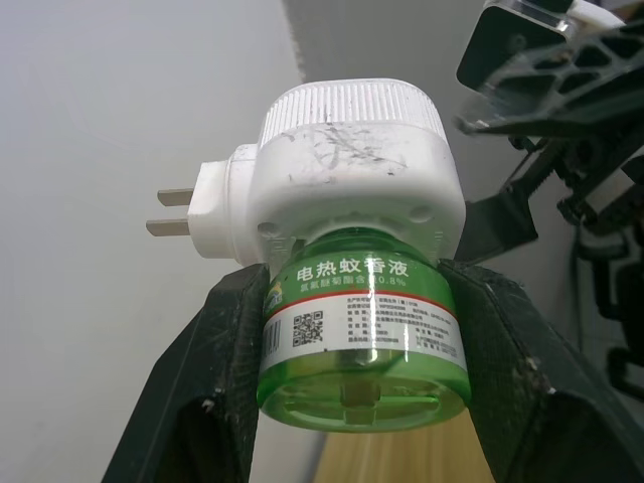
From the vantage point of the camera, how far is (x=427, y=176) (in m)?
0.084

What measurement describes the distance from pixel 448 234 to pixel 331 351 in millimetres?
47

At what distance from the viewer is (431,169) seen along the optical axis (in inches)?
3.36

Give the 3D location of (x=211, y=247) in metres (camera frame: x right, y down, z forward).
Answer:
(-0.028, 0.002, 0.103)

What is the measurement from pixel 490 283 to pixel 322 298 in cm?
3.3

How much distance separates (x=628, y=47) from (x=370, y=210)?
80 millimetres

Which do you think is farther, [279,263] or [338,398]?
[279,263]

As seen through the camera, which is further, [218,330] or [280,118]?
[280,118]

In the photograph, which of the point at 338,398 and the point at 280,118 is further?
the point at 280,118

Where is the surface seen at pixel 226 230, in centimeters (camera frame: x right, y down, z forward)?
(-2.4, -0.2, 10.1)

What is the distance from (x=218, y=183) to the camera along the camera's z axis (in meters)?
0.106

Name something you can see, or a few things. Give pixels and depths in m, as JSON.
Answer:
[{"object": "mosquito repellent heater", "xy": [353, 167], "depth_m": 0.081}, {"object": "green liquid bottle", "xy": [363, 333], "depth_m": 0.065}]

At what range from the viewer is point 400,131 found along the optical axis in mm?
90

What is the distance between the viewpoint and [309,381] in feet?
0.215

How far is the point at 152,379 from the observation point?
0.206 ft

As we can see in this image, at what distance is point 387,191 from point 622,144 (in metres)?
0.078

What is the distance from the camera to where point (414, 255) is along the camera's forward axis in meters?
0.081

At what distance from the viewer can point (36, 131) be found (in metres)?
0.273
